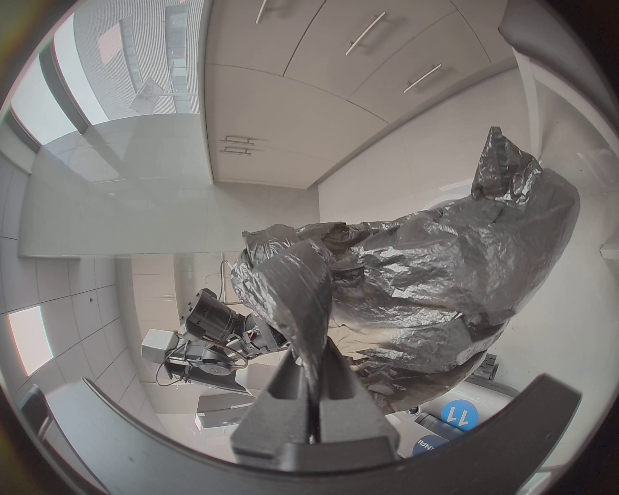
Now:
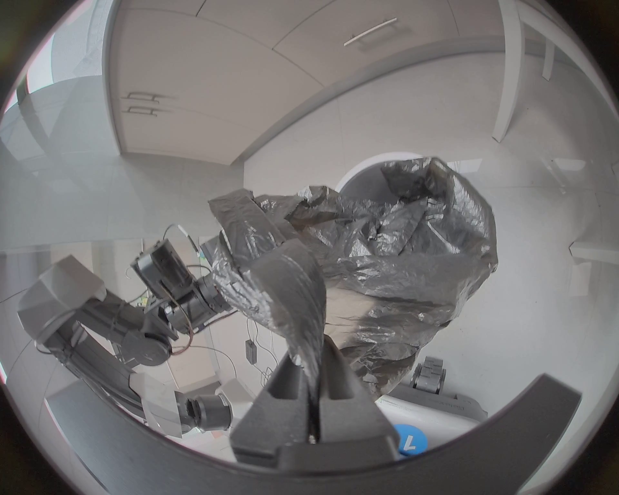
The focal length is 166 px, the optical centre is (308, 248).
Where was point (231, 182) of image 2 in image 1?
[308, 203]
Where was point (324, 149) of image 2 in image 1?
[393, 175]
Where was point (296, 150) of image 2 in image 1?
[367, 176]
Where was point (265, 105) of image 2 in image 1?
[340, 141]
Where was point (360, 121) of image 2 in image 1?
[422, 149]
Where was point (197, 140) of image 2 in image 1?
[281, 170]
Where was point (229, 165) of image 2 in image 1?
[306, 189]
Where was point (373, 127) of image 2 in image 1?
[433, 155]
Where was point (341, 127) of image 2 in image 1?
[406, 156]
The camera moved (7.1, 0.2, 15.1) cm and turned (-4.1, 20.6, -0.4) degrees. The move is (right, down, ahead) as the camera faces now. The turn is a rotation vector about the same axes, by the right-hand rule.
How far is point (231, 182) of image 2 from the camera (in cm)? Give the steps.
Same point in image 1: (308, 203)
Lens distortion: too large to triangulate
Depth ≈ 97.4 cm
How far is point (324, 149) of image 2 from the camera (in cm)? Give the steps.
Same point in image 1: (393, 175)
Lens distortion: too large to triangulate
Depth ≈ 57.9 cm
